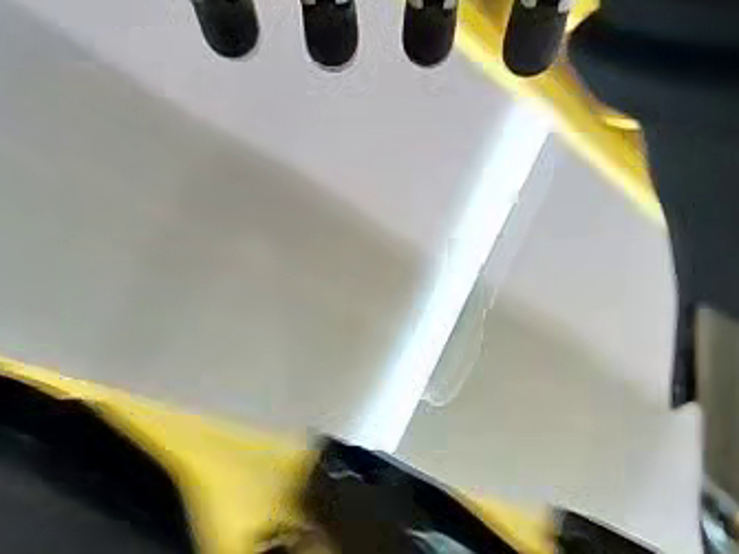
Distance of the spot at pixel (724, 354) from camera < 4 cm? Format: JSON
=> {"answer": false}
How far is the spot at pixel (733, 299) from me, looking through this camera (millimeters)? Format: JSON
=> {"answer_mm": 73}
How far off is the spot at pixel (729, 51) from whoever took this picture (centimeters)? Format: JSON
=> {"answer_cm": 5.9}
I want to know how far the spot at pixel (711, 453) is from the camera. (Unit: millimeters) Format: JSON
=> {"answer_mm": 88}
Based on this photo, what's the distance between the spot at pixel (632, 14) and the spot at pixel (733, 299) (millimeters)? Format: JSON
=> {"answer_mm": 31}
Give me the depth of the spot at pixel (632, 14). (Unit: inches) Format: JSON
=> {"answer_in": 2.5}
